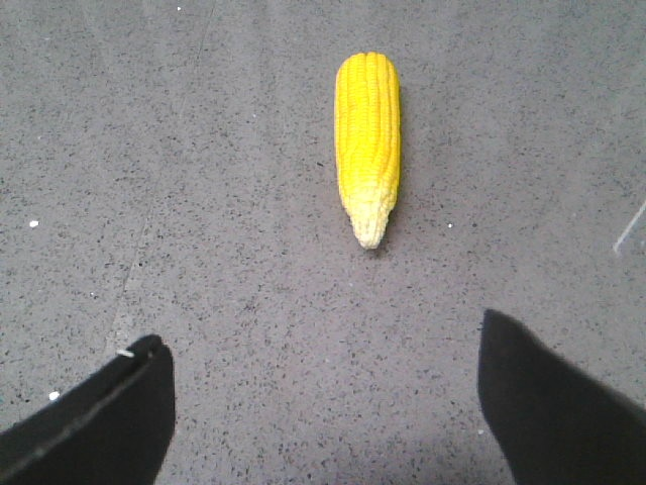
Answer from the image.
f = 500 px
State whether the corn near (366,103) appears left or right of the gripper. right
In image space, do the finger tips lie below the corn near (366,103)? yes
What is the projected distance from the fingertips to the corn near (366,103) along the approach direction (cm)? about 27.9 cm
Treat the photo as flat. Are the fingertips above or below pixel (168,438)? above
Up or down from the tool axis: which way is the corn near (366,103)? up
